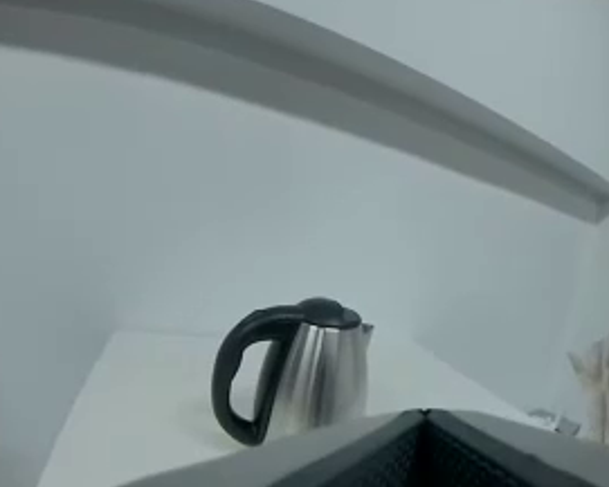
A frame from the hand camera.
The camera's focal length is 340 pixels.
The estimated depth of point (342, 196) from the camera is 32.6 inches.
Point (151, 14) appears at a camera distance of 26.8 inches.
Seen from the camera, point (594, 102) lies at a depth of 32.0 inches.
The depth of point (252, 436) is 16.0 inches.
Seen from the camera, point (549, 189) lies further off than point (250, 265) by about 6.9 inches.
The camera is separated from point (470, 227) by 36.4 inches.
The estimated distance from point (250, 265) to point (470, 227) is 24.7 inches.
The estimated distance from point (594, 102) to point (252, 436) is 51.8 inches.
